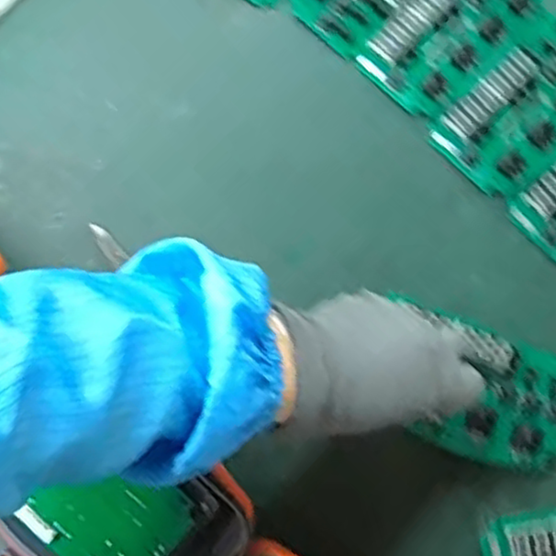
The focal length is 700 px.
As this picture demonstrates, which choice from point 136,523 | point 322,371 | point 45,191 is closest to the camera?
point 322,371

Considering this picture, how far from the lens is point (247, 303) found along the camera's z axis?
319mm

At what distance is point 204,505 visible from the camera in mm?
434

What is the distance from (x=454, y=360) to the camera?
410 millimetres

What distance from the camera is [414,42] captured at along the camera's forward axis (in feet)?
1.718

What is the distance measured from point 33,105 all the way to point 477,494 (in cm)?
42.4

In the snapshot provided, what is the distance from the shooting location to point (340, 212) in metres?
0.521

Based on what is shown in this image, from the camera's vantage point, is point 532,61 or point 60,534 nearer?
point 60,534

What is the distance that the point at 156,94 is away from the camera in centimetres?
53.1

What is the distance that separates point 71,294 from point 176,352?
0.050 meters

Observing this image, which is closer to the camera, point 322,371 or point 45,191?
point 322,371

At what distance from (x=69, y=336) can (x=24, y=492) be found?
0.059m

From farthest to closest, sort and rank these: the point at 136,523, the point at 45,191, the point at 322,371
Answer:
the point at 45,191, the point at 136,523, the point at 322,371

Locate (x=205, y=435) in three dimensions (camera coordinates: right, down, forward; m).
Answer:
(-0.031, 0.067, 0.305)

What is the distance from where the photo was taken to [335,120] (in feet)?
1.732

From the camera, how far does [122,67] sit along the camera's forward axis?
0.530 metres

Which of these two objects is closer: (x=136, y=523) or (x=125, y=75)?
(x=136, y=523)

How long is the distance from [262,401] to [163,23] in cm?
33.9

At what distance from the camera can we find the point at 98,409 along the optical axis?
26.6 cm

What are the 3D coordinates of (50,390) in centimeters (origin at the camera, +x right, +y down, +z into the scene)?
(-8.2, 4.0, 25.1)

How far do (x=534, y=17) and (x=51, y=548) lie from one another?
50.2 cm

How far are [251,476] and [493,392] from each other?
17.1 cm

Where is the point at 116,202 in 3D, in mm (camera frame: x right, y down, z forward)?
(-122, -57, 526)
